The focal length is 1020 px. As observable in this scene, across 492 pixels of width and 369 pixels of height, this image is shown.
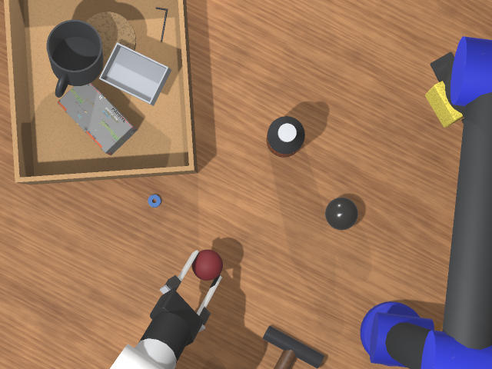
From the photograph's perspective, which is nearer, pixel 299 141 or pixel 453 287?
pixel 453 287

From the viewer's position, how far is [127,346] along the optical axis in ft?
4.74

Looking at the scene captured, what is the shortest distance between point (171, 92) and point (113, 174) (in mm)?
210

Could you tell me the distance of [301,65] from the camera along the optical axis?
1825 millimetres

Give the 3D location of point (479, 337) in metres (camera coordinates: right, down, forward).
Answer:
(0.269, 0.177, 1.171)

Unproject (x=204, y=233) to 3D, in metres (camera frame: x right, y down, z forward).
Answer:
(-0.075, 0.087, 1.816)

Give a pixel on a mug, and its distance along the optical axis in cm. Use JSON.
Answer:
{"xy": [74, 54], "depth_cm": 174.8}

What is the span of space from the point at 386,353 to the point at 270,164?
39.7cm

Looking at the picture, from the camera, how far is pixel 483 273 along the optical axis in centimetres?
118.1

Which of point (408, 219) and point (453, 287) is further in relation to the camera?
point (408, 219)

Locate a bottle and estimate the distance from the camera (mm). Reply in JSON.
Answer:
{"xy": [285, 136], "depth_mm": 1666}

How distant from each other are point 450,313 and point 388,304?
59.0cm

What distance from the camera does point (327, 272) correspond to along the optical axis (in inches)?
71.37

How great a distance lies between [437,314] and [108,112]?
0.68 m

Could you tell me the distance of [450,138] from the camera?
1.82 meters

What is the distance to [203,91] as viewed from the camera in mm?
1824

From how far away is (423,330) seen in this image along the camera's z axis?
4.724 ft

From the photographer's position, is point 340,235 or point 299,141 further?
point 340,235

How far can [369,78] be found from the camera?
5.983ft
